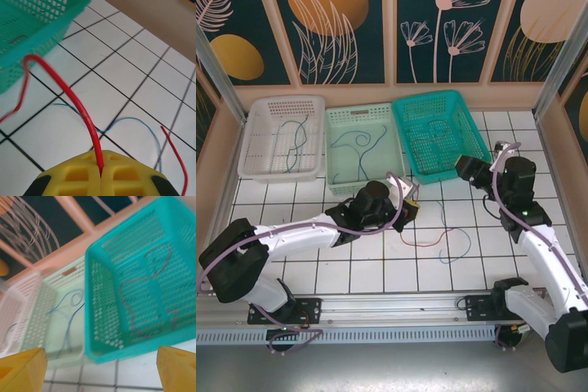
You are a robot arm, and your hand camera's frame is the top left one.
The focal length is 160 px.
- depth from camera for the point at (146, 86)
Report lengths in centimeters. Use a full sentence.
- Seen from the camera, the point at (146, 86) lies at a depth of 36.5 cm.
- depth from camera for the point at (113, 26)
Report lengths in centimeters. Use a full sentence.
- Seen from the camera, the point at (113, 26) lies at a depth of 46.3 cm.
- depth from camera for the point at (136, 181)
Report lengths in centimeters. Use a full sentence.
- Seen from the camera, the point at (136, 181) lies at a depth of 6.0 cm.
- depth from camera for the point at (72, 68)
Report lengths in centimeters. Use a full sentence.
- Seen from the camera, the point at (72, 68) lies at a depth of 32.5 cm.
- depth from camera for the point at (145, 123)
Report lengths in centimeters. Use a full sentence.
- Seen from the camera, the point at (145, 123) lies at a depth of 30.6 cm.
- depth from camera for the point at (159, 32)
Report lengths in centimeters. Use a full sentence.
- Seen from the camera, the point at (159, 32) lies at a depth of 54.4 cm.
